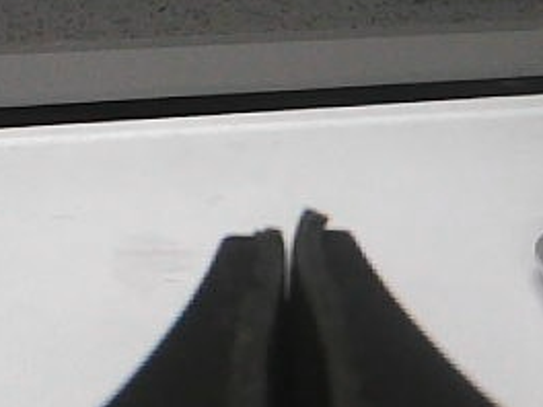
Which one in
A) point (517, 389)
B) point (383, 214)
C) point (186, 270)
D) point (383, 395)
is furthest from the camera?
point (383, 214)

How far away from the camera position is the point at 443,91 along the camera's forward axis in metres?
0.643

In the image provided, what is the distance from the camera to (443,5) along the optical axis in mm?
585

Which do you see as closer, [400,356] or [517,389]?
[400,356]

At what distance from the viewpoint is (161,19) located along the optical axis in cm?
56.7

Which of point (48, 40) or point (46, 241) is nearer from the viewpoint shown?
point (46, 241)

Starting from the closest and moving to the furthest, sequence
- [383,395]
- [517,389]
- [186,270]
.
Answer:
1. [383,395]
2. [517,389]
3. [186,270]

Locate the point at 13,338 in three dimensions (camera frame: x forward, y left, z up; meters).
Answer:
(0.469, 0.116, -0.059)

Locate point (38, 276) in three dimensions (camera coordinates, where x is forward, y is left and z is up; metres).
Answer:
(0.501, 0.113, -0.035)

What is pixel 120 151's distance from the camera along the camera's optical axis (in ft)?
1.927

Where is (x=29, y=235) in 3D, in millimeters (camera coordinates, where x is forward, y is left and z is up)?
(526, 124, -16)

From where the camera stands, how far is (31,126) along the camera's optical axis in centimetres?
60.4

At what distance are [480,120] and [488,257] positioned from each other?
130 millimetres

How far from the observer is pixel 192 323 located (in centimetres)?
10.1

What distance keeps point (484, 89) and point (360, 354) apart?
22.71 inches

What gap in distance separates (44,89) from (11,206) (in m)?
0.084

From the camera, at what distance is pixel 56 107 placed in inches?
23.74

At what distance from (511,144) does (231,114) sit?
17.1cm

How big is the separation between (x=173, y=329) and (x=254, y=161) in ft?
1.585

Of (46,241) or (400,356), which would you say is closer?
(400,356)

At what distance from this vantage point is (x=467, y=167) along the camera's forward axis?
0.581 m

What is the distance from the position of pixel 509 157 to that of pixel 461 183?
4.1 centimetres

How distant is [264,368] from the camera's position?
0.093 metres
